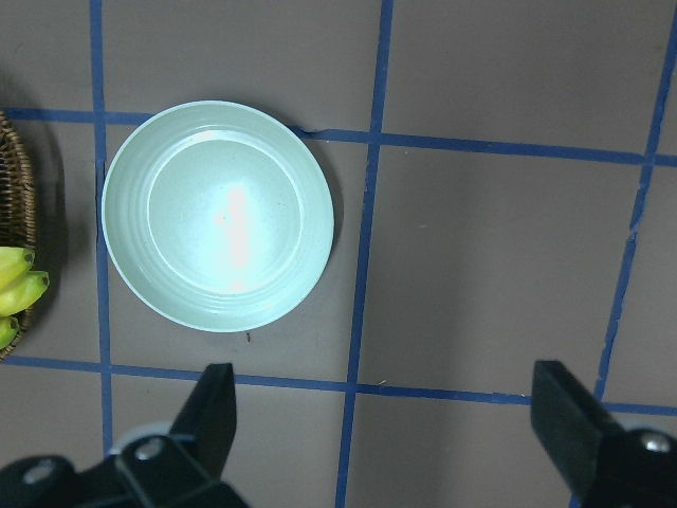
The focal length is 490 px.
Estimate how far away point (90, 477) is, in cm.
9.8
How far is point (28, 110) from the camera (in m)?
0.427
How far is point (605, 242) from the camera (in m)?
0.446
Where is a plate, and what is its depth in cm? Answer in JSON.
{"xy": [217, 214], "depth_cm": 43.9}
